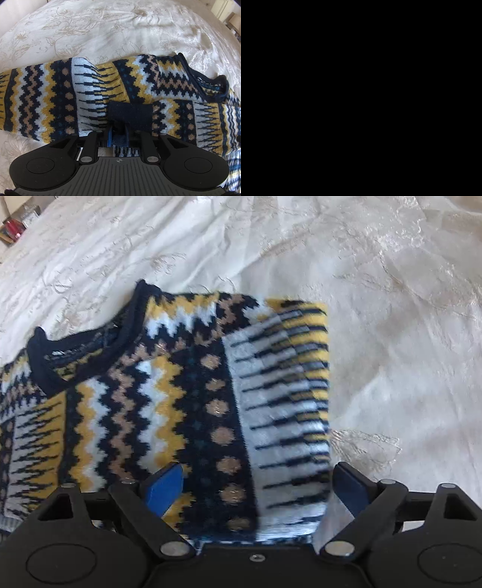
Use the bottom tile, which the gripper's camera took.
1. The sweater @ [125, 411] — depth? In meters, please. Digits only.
0.184
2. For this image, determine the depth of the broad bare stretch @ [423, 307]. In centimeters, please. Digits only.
15.4
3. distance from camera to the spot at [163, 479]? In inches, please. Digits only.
4.4
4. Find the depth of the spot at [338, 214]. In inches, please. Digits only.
9.3
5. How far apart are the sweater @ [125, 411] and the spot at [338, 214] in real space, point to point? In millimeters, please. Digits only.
275
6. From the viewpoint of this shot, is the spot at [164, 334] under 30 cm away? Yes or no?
yes
